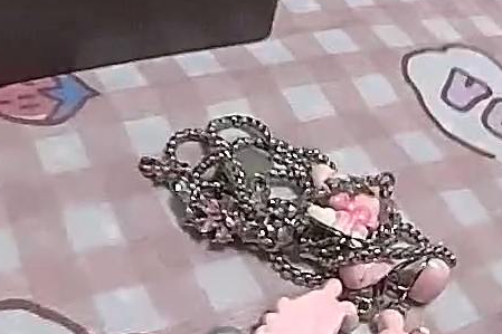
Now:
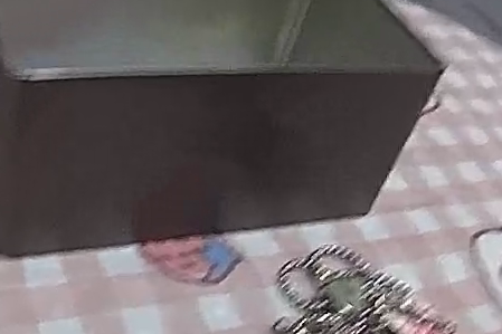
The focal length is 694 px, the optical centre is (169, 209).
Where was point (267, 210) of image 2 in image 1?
[132, 38]
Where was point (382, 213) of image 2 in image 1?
[284, 36]
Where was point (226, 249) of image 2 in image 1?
[78, 86]
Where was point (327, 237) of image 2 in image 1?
[211, 66]
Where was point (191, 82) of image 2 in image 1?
out of view
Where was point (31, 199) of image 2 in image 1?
out of view
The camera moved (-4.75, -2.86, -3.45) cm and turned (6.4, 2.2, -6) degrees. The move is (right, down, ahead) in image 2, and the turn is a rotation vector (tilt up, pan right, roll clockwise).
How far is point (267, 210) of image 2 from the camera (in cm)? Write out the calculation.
Match in image 1: (132, 38)
Lens distortion: small
Without the rotation = (132, 38) rotated by (-6.4, -2.2, 6) degrees = (120, 114)
Parallax in x = 120 - 267 = -147 px
Pixels from centre = 120 - 169 = -49 px
Depth = (focal length * move right - pixels from centre * move ahead) / parallax = (694 * (-4.75) - (-49) * (-3.45)) / (-147) = (-3296.5 - 169.05) / (-147) = -3465.55 / (-147) = 23.6 cm
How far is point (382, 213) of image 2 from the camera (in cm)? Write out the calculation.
Match in image 1: (284, 36)
Lens distortion: too large to triangulate
Estimated depth ≈ 25.3 cm
